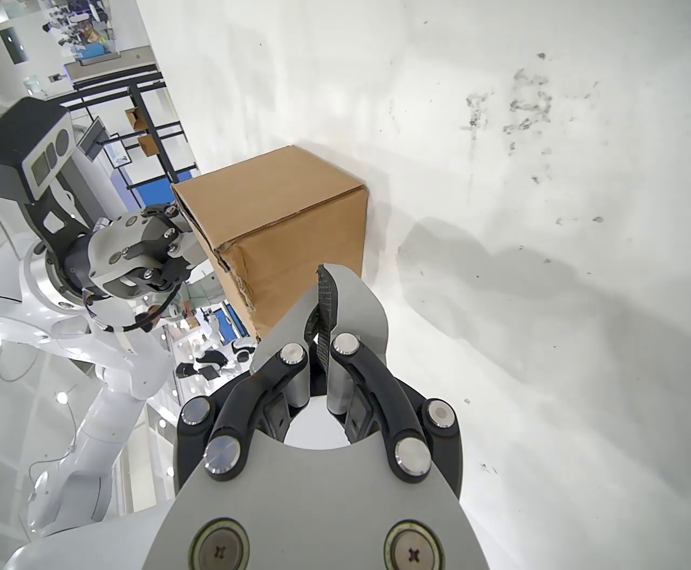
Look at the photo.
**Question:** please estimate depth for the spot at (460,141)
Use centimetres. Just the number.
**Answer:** 8.2

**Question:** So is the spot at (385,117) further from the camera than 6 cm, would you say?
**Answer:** yes

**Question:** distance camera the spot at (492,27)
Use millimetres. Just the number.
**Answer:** 59

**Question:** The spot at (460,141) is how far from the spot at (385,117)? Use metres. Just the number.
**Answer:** 0.036

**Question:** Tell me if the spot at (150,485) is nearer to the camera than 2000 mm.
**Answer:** no

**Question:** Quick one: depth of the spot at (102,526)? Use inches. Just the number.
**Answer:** 13.9

